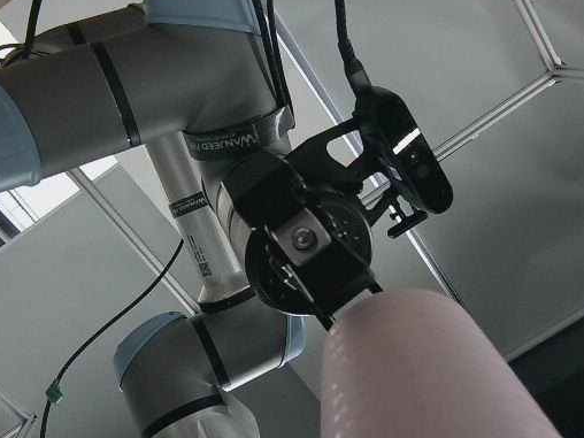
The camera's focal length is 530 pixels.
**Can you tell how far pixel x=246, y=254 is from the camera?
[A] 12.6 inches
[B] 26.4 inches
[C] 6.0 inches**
[A]

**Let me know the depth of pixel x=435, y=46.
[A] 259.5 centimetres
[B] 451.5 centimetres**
[A]

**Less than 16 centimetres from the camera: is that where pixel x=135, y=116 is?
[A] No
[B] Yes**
[A]

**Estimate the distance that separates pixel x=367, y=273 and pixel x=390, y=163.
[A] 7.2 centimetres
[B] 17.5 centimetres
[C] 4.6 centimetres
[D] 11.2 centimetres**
[B]

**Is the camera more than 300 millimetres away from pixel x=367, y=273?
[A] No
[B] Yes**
[A]

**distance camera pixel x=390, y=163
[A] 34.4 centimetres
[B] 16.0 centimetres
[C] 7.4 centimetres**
[A]

